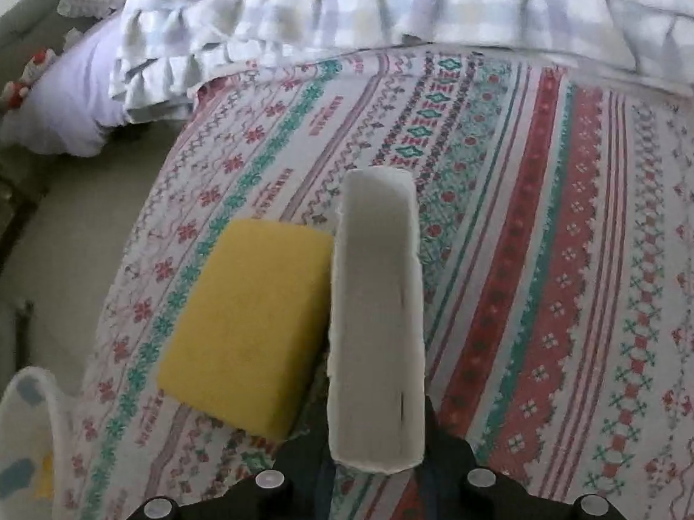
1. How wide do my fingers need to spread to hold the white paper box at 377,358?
2.4 centimeters
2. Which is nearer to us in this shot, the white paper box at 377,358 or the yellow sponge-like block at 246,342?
the white paper box
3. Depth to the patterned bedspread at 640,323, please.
13.4 centimeters
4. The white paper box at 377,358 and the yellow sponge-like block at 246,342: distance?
6.4 centimeters
